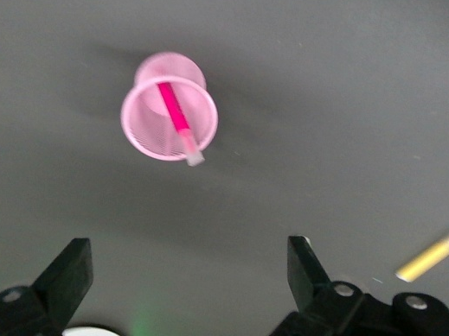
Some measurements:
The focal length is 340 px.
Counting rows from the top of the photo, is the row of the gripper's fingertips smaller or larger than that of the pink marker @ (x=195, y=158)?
The row number is larger for the gripper's fingertips.

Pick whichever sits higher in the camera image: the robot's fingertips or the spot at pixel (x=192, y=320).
In the camera image, the robot's fingertips appear higher than the spot at pixel (x=192, y=320).

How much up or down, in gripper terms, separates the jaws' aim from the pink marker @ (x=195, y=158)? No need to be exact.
A correction of 2cm up.

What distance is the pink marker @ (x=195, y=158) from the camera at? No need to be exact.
It's roughly 33cm from the lens.

